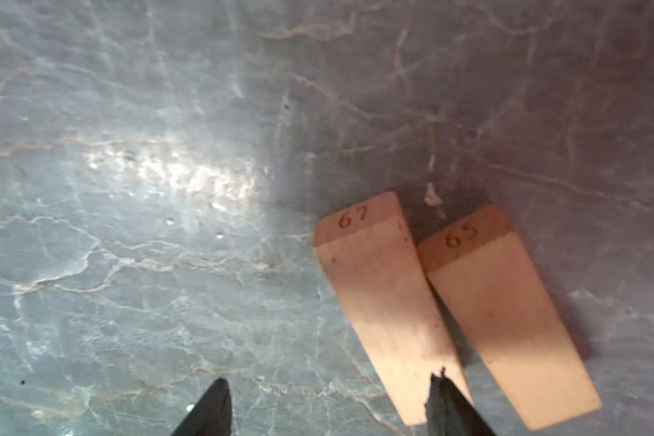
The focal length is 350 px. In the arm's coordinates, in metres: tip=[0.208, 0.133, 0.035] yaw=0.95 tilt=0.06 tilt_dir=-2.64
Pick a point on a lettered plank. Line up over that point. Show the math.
Lettered plank: pixel (363, 243)
Going straight down, the gripper lands at: (335, 319)
Offset right in the picture ≈ 0.007 m
Offset up in the picture ≈ 0.038 m
Picture right, in the arm's axes = (cos(yaw), sin(yaw)) = (cos(0.95), sin(0.95)) = (0.582, 0.813)
Picture up, in the arm's axes = (-sin(yaw), cos(yaw)) = (-0.813, 0.582)
Move = offset right · picture right + offset up · picture up = 0.007 · (0.582, 0.813) + 0.038 · (-0.813, 0.582) = (-0.027, 0.028) m
Target = tip + move = (0.208, 0.133) + (-0.027, 0.028) = (0.181, 0.161) m
Distance to move = √((-0.027)² + 0.028²) = 0.039 m
Lined up before moving (within 0.02 m)? 0.039 ≥ 0.02, so no
